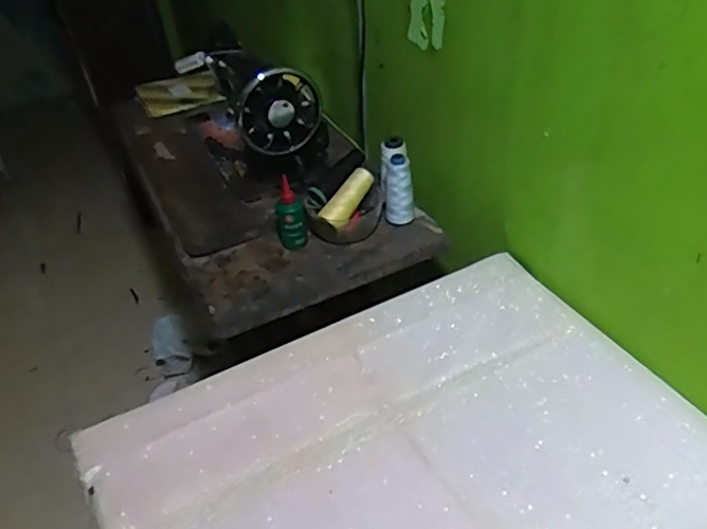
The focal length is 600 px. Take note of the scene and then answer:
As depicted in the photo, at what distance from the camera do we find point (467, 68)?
2.577ft

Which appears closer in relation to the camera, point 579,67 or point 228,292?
point 579,67

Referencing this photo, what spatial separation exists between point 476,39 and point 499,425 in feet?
1.564

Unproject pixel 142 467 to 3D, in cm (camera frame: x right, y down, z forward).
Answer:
(-22.5, 21.6, 63.5)

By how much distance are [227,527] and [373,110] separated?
69.9cm

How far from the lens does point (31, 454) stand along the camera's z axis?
1.519m

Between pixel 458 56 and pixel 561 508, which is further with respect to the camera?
pixel 458 56

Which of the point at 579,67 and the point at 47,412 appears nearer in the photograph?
the point at 579,67

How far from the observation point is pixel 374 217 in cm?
90.7

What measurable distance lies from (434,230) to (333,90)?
462 millimetres

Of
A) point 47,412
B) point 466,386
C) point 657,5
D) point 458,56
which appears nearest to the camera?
point 657,5

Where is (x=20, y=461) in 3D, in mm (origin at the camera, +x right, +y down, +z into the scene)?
(-842, 499, 1504)

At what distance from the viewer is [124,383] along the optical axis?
65.86 inches

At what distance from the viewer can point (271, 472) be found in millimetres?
634

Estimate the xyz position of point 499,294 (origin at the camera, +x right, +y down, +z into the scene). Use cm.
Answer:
(19.1, 4.0, 78.2)

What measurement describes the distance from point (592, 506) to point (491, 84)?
494 millimetres

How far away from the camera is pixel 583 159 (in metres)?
0.661

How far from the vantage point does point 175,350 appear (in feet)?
5.321

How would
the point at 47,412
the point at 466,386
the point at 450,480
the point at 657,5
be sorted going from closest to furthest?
the point at 657,5 < the point at 450,480 < the point at 466,386 < the point at 47,412

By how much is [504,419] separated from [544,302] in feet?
0.624

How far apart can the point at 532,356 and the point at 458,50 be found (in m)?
0.416

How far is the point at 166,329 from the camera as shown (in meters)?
1.605

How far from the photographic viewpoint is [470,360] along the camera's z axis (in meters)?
0.717
